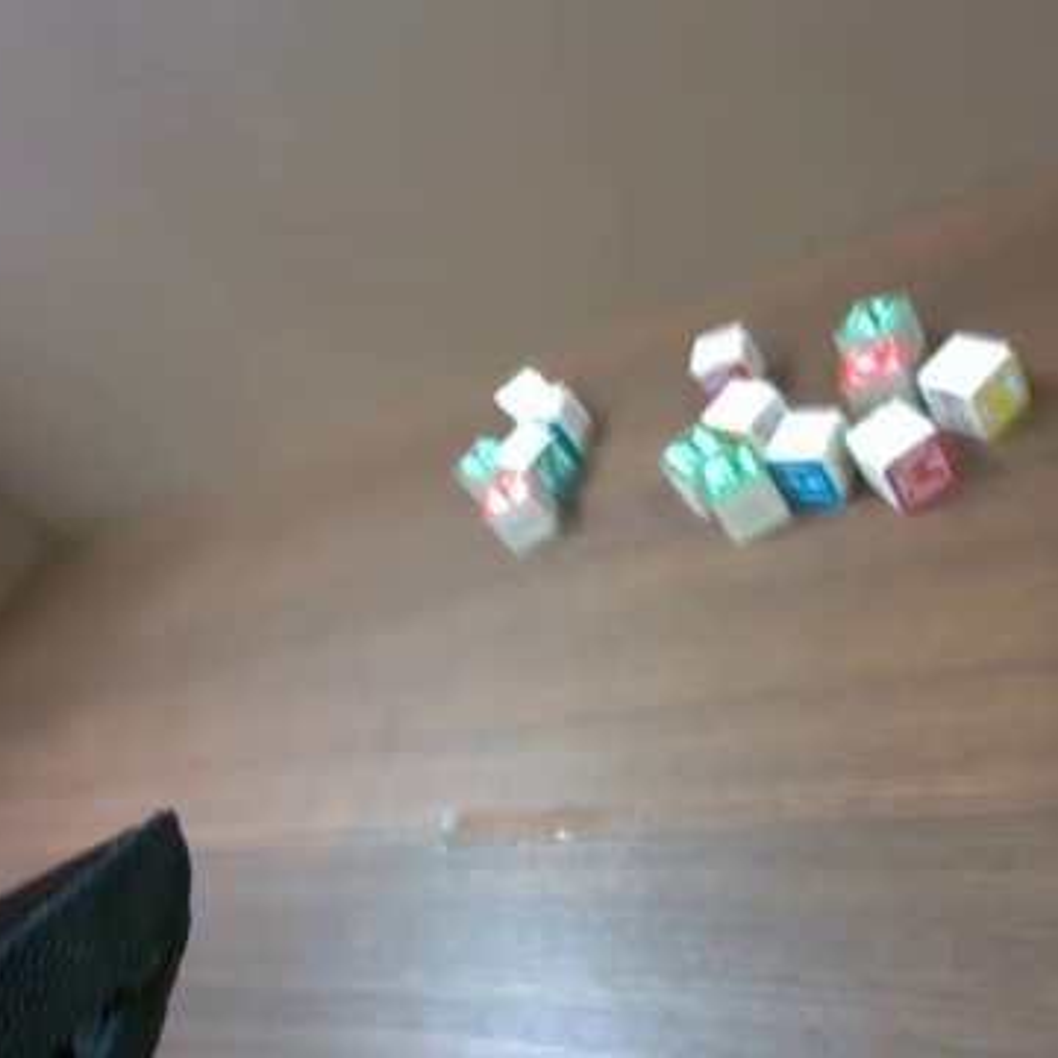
How wide does the hand have to open to take the block at pixel [903, 454]?
3.6 centimetres
